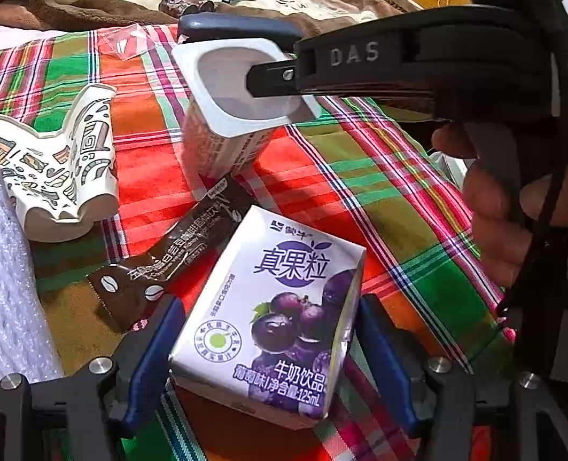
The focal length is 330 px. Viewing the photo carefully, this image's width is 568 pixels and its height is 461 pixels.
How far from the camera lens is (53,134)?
14.6cm

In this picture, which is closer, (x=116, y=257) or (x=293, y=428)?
(x=293, y=428)

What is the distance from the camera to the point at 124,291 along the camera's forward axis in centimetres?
12.1

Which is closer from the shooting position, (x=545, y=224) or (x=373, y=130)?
(x=545, y=224)

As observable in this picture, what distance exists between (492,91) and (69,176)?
165 mm

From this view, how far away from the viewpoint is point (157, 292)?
0.13 metres

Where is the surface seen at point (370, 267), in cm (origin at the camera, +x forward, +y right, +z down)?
(17.4, 4.7, 2.0)

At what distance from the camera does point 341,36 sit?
0.08 m

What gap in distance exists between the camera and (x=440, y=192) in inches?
9.29

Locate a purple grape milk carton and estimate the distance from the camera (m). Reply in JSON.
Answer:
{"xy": [275, 316], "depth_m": 0.099}

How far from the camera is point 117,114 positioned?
19.3 cm

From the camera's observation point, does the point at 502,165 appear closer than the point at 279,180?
Yes

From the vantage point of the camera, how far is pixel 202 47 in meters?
0.14

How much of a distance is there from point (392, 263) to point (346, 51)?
0.420 ft

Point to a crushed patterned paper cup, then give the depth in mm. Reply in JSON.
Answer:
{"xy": [62, 166], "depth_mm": 132}

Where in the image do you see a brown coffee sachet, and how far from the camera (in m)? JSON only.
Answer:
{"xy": [174, 257], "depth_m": 0.139}

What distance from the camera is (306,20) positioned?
0.60 meters

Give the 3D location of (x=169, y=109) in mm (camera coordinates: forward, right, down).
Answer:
(212, -81, -86)

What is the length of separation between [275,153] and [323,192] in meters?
0.04

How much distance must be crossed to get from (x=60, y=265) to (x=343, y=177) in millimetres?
174
